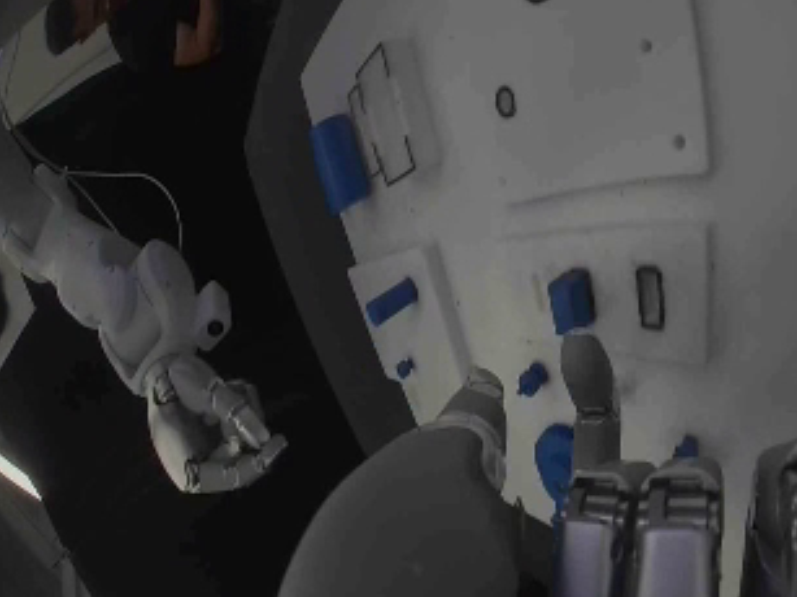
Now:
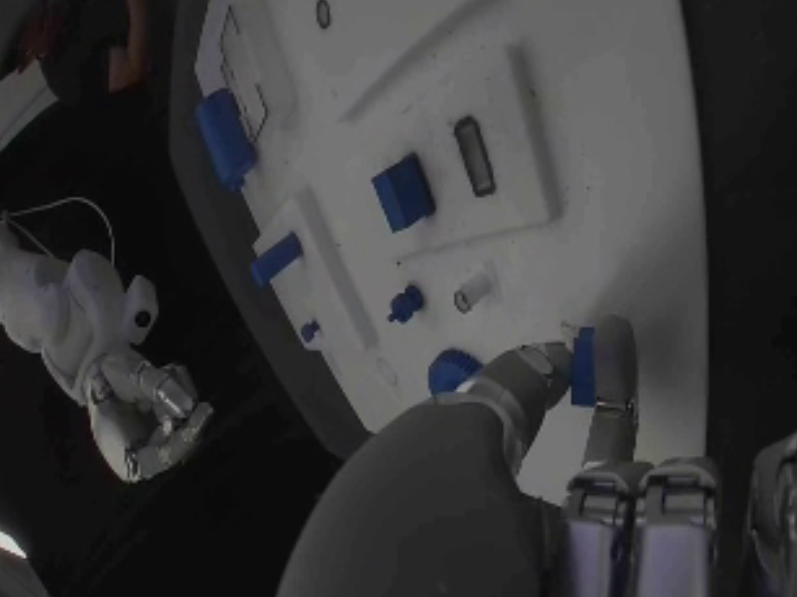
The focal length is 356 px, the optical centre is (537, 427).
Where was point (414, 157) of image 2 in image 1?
[585, 272]
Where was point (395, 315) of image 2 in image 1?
[523, 389]
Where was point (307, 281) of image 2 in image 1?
[415, 327]
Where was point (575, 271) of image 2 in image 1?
[711, 403]
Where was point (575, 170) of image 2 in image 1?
[732, 333]
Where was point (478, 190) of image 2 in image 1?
[645, 323]
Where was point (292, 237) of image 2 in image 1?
[408, 283]
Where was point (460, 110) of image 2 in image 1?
[647, 258]
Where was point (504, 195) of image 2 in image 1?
[670, 335]
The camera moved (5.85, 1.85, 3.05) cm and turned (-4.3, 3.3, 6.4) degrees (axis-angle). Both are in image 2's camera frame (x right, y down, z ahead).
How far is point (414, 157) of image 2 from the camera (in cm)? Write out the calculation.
In image 1: (585, 272)
Lens distortion: too large to triangulate
Estimated depth ≈ 12.7 cm
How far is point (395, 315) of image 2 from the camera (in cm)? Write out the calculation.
In image 1: (523, 389)
Lens distortion: too large to triangulate
Estimated depth ≈ 19.4 cm
